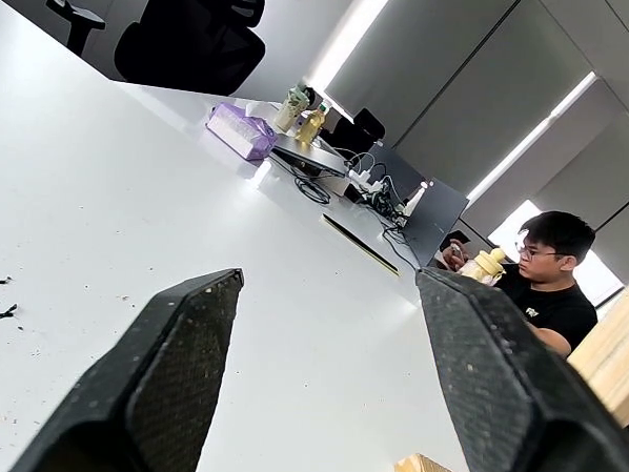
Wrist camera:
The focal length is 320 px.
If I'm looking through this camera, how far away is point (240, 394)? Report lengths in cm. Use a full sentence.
Point (240, 394) appears at a camera distance of 19.7 cm.
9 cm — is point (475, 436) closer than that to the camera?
yes
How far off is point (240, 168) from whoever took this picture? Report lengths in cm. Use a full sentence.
The depth of point (240, 168) is 55.4 cm.
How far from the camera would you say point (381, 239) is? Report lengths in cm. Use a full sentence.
The distance from the camera to point (381, 239) is 88.8 cm.
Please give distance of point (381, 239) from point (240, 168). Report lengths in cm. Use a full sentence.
Taking depth into account, point (381, 239) and point (240, 168) are 47.4 cm apart.
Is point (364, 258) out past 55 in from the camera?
no
